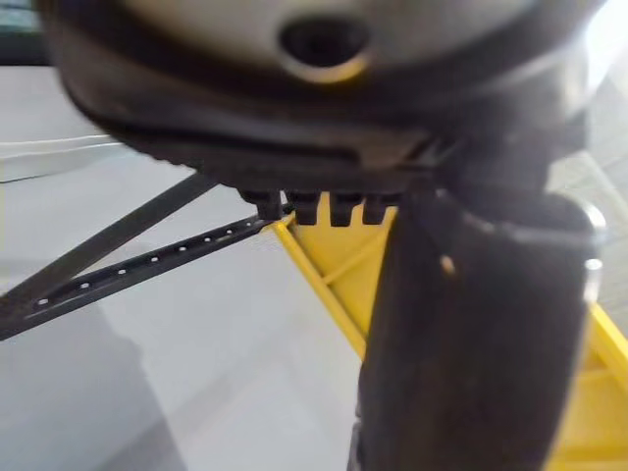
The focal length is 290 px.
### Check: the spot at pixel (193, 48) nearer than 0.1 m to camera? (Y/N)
Y

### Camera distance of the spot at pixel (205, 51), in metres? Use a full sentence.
Looking through the camera, the spot at pixel (205, 51) is about 0.062 m away.

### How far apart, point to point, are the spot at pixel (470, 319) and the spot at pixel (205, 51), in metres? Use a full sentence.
Measured in 3D, the distance from the spot at pixel (470, 319) to the spot at pixel (205, 51) is 0.074 m.

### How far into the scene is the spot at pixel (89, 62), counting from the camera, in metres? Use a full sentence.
From where the picture was taken, the spot at pixel (89, 62) is about 0.065 m away.

